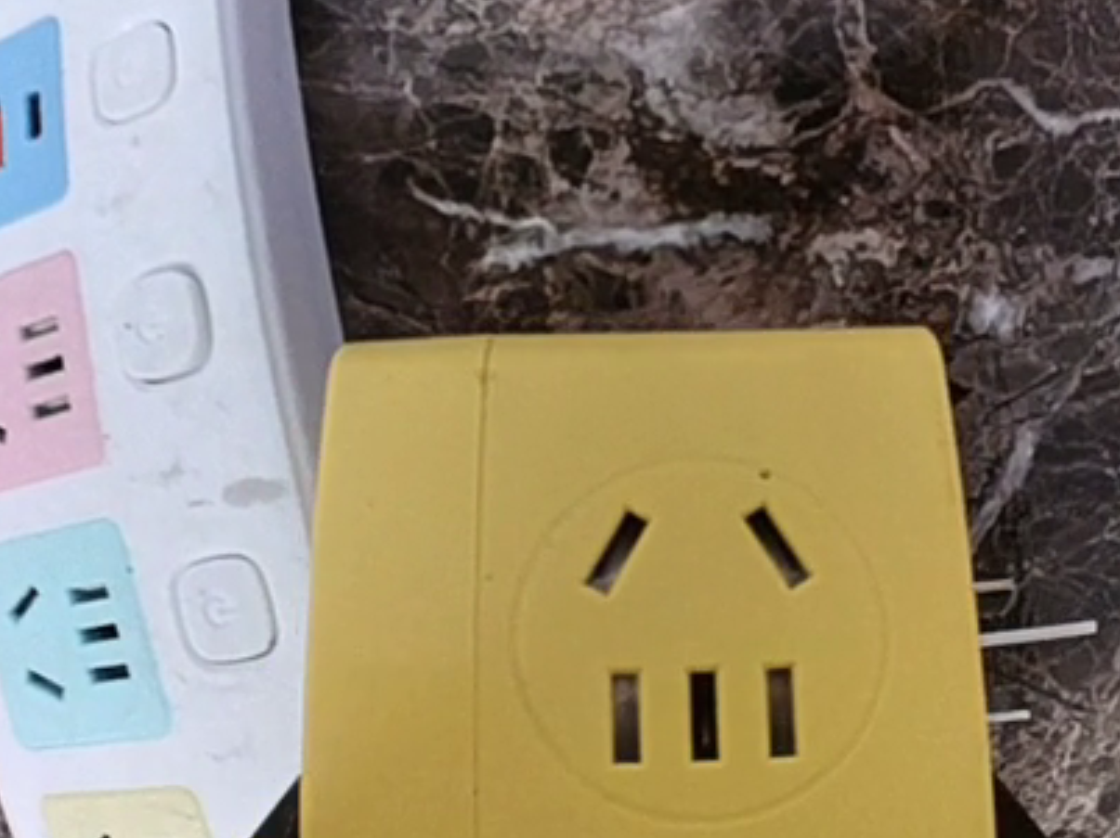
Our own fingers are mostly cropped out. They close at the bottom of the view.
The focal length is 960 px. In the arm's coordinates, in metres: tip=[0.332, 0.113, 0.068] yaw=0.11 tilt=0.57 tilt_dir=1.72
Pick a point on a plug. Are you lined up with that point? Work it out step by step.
Plug: pixel (647, 672)
Spot straight below the gripper: (676, 808)
Error right in the picture ≈ -0.002 m
Error up in the picture ≈ 0.021 m
Picture right, in the arm's axes = (cos(yaw), sin(yaw)) = (cos(0.11), sin(0.11)) = (0.994, 0.110)
Picture up, in the arm's axes = (-sin(yaw), cos(yaw)) = (-0.110, 0.994)
Move = error right × picture right + error up × picture up = -0.002 × (0.994, 0.110) + 0.021 × (-0.110, 0.994) = (-0.004, 0.021) m
Target = tip + move = (0.332, 0.113) + (-0.004, 0.021) = (0.328, 0.134) m
Length of the move = √((-0.004)² + 0.021²) = 0.021 m
Lined up (within 0.02 m)? 0.021 ≥ 0.02, so no
